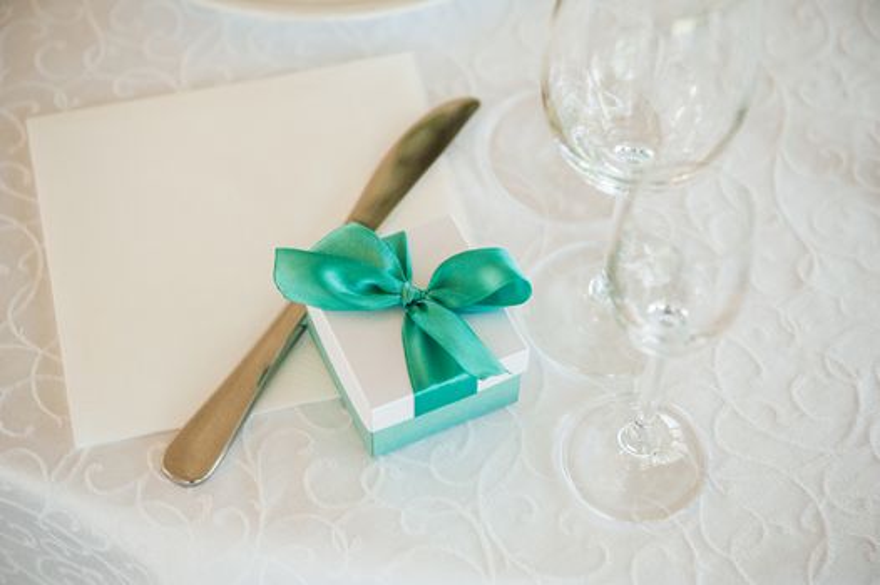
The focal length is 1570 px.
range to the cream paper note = 27.0 inches
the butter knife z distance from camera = 25.6 inches
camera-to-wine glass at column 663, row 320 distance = 23.2 inches
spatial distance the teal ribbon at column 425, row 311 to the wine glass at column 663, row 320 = 3.7 inches
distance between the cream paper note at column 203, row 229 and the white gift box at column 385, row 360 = 4.9 inches
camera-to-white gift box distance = 23.9 inches
